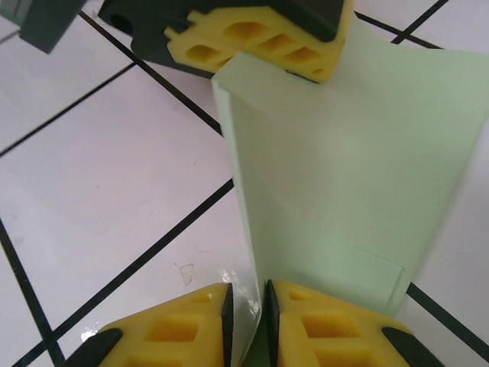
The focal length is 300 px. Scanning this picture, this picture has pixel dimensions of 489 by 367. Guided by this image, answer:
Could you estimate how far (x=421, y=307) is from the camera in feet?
0.30

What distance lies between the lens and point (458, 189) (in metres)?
0.11

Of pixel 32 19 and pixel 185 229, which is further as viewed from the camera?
pixel 185 229

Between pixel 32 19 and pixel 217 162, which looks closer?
pixel 32 19

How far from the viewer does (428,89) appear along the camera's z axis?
12.7 centimetres

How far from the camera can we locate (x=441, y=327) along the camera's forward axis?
3.50 inches

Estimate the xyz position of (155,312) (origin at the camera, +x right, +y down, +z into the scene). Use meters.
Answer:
(-0.021, 0.030, 0.071)

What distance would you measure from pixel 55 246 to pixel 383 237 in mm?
127

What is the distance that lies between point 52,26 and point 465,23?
175 millimetres

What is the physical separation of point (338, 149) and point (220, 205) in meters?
0.05

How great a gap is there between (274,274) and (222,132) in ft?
0.22

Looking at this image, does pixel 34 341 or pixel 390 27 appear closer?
pixel 34 341

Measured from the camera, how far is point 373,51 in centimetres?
14.1

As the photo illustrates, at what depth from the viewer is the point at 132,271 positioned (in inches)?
4.43

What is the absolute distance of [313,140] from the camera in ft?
0.40

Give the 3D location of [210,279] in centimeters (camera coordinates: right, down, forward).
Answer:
(-1.2, 3.2, 10.6)

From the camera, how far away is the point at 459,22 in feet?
0.48
